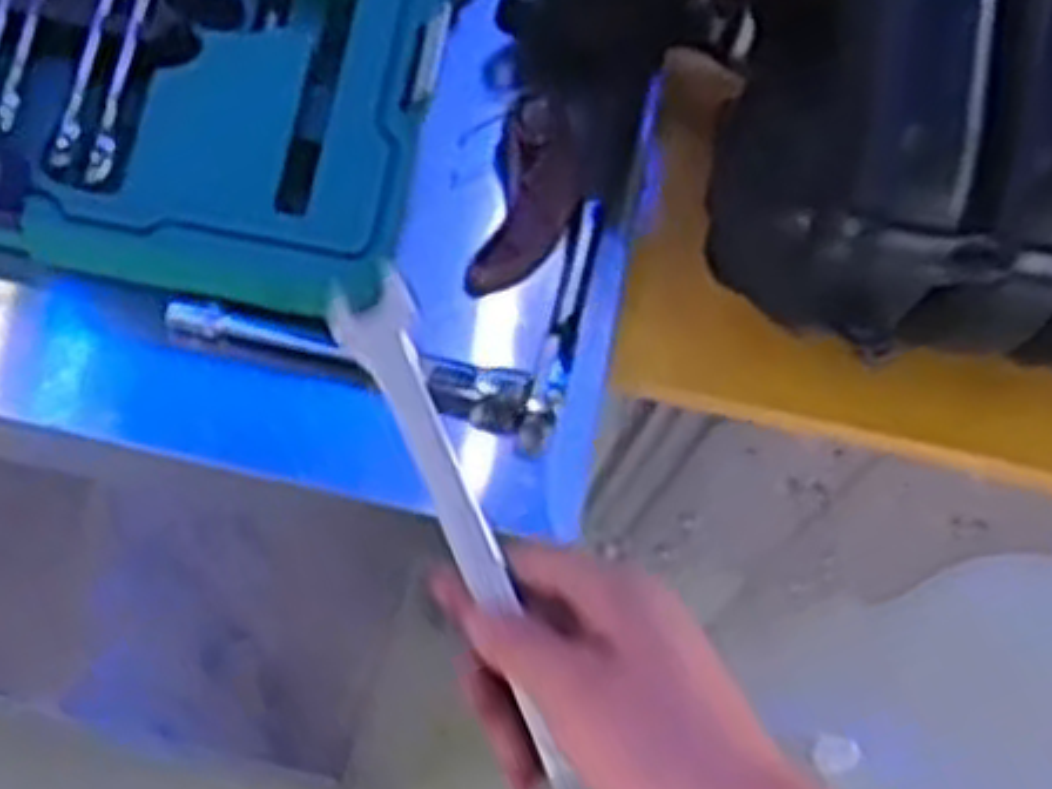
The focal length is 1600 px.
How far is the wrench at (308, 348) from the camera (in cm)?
72.7
